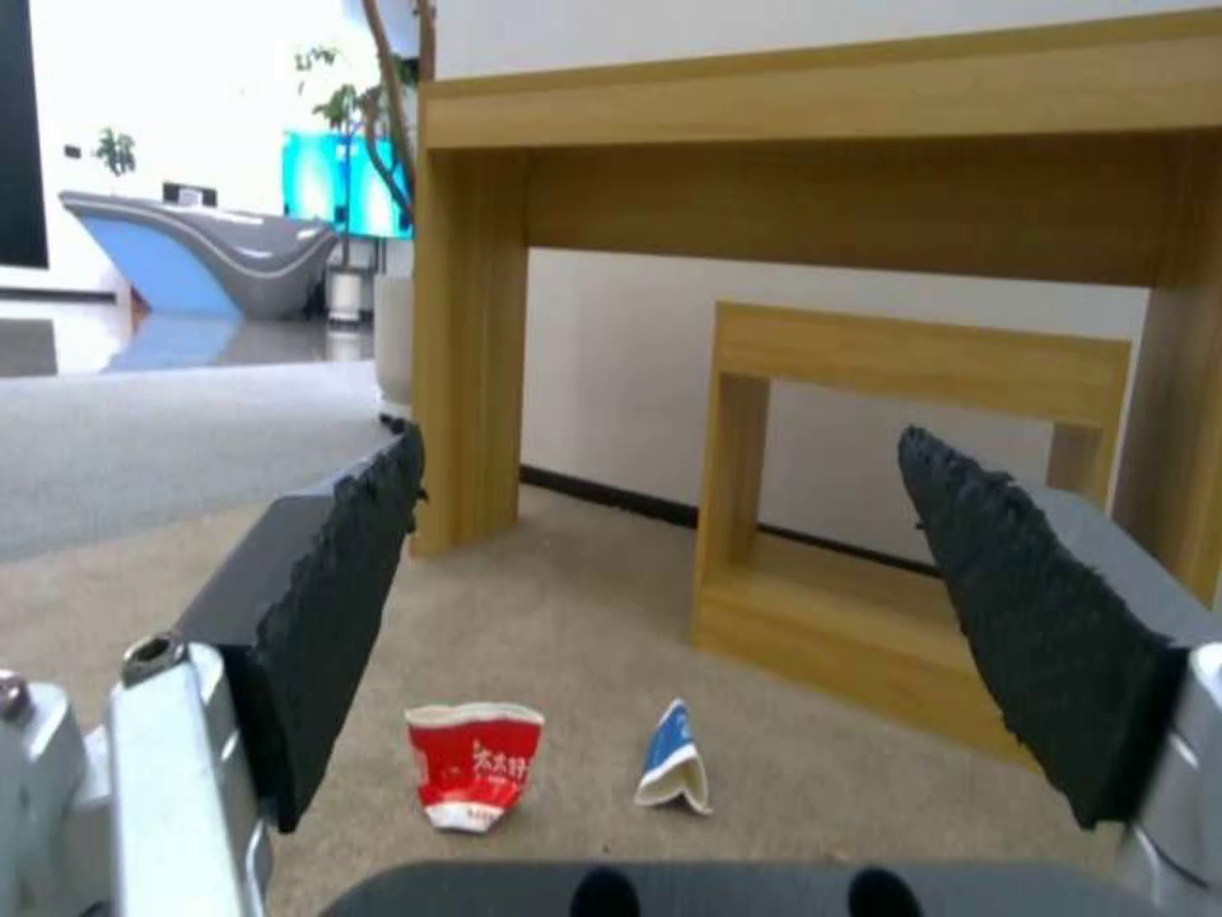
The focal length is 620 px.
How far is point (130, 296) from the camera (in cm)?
542.7
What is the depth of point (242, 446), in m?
2.097
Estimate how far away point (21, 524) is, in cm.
136.1
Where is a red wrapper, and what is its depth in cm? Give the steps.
Pixel: (472, 749)
Endpoints: (418, 767), (530, 767)
Size in the image = 530 − 418 = 112 px
Actual size ≈ 13.1 cm
Depth = focal length × actual size ÷ size in the image = 620 × 13.1 ÷ 112 = 72.5 cm
